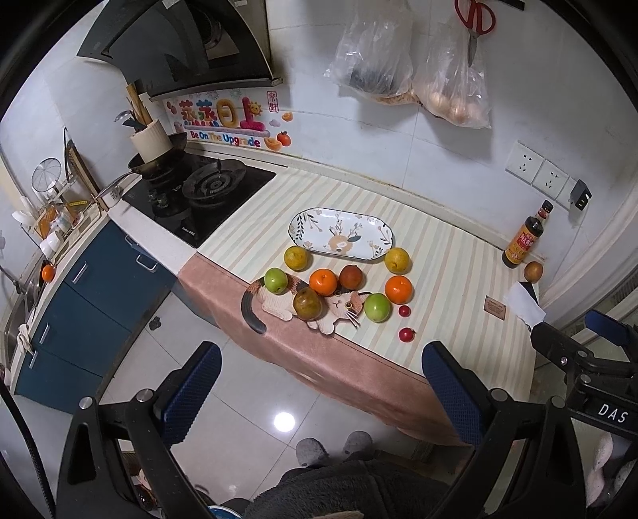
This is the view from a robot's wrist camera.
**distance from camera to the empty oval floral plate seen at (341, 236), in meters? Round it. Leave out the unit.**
0.66

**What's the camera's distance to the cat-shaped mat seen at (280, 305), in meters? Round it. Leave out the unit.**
0.56

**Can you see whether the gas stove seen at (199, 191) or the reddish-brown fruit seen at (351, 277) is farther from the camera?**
gas stove

